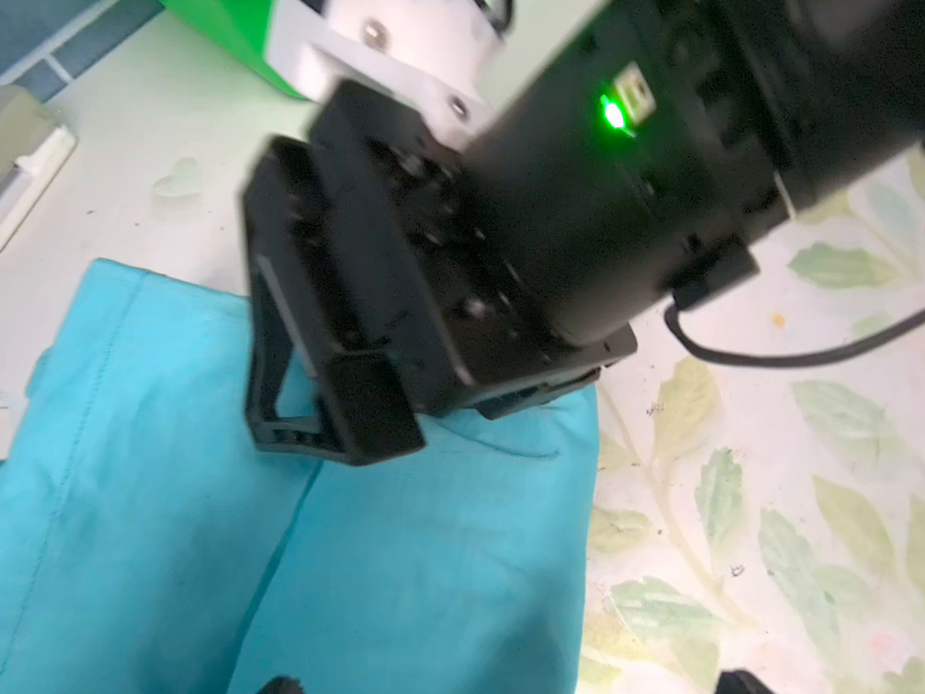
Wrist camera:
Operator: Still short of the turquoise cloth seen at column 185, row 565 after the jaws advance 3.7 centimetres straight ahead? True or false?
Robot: true
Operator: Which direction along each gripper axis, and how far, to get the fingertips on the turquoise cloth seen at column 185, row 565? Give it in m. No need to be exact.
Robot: 0.12 metres left, 0.04 metres down, 0.07 metres forward
